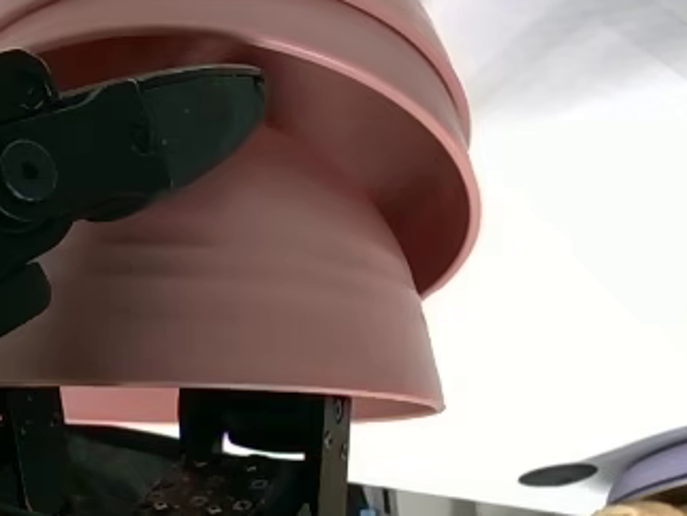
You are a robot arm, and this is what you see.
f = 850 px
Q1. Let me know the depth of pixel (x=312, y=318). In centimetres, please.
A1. 11.7 centimetres

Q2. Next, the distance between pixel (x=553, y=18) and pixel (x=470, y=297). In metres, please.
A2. 0.169 metres

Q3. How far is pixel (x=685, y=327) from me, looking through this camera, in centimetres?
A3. 44.9 centimetres

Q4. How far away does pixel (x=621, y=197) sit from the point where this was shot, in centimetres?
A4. 33.9 centimetres

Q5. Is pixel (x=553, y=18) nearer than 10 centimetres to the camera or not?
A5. no

